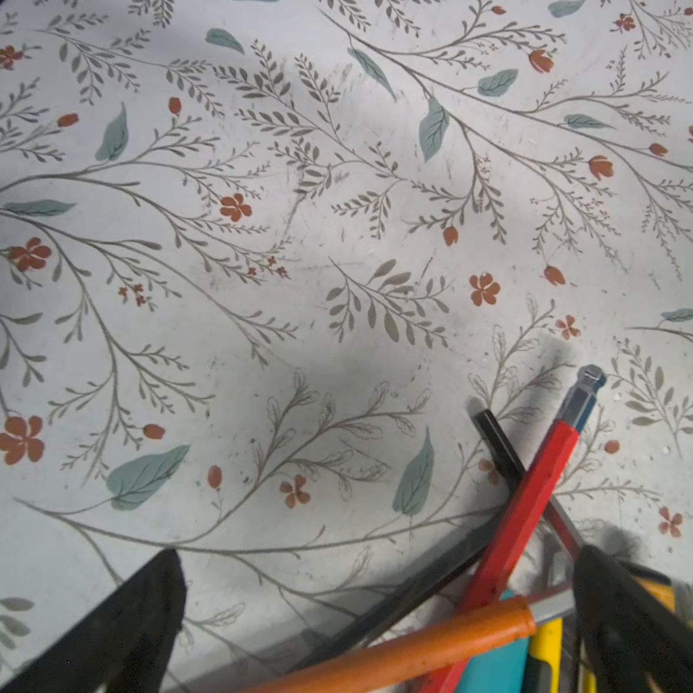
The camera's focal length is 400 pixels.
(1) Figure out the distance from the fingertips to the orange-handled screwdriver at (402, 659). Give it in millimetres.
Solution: approximately 66 millimeters
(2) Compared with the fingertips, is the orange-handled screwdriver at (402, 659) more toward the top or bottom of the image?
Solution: bottom
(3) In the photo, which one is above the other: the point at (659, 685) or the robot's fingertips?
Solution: the robot's fingertips
